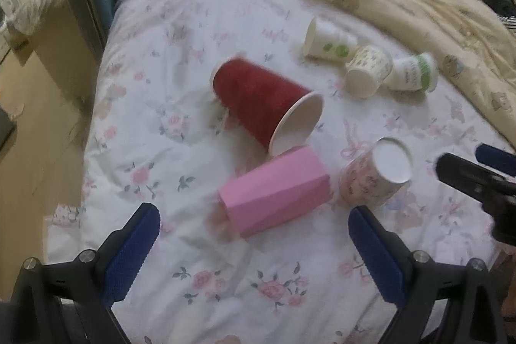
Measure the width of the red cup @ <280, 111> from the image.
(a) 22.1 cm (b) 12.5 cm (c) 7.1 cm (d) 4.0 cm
c
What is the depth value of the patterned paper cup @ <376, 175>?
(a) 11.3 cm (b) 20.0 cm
b
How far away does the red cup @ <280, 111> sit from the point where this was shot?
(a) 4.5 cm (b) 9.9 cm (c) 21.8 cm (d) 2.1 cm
c
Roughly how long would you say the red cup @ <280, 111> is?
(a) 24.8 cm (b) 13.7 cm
b
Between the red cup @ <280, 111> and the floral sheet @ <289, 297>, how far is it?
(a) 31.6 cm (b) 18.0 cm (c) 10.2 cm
b
